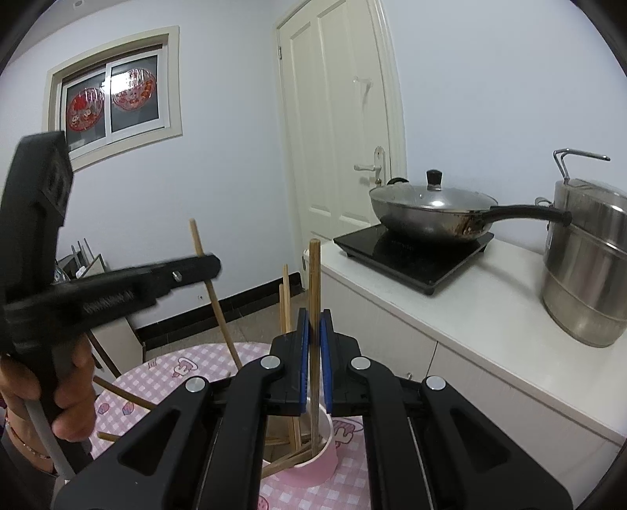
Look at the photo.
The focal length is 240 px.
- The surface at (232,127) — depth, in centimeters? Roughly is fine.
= 134
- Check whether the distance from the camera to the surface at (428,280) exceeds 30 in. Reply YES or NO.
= NO
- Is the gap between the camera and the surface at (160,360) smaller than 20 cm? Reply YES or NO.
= NO
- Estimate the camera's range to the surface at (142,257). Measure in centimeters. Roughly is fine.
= 129
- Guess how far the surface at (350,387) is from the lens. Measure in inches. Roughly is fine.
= 3
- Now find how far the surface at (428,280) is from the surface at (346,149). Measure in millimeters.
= 883
